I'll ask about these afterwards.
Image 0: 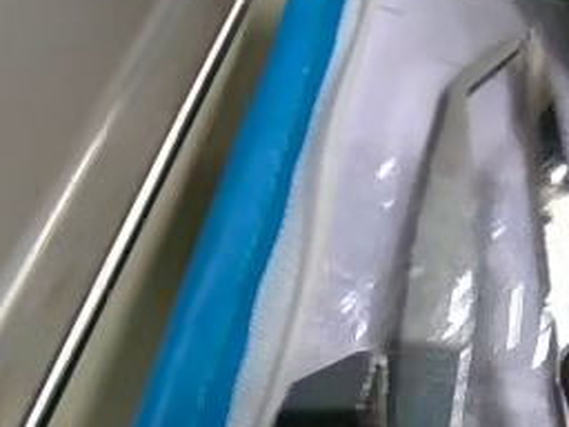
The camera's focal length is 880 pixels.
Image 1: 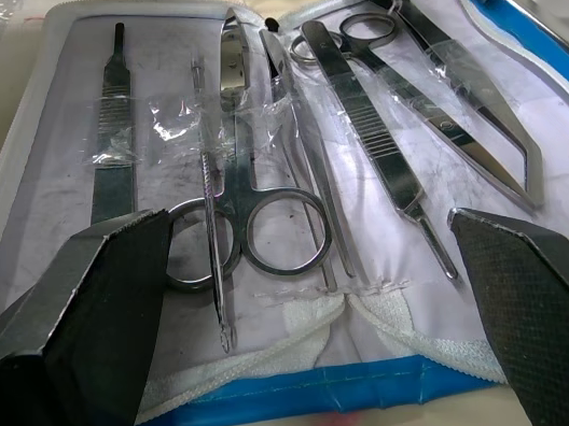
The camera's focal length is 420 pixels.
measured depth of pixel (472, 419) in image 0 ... 11.3 centimeters
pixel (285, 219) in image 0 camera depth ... 12.9 centimeters
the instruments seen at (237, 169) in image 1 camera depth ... 11.7 centimeters
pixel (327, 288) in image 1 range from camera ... 9.7 centimeters
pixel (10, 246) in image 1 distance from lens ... 9.5 centimeters
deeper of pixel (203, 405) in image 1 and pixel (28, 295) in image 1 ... Pixel (203, 405) in image 1
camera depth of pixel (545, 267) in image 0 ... 13.1 centimeters
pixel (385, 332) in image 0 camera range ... 12.3 centimeters
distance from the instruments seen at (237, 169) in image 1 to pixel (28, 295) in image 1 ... 6.7 centimeters
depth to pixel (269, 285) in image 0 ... 12.3 centimeters
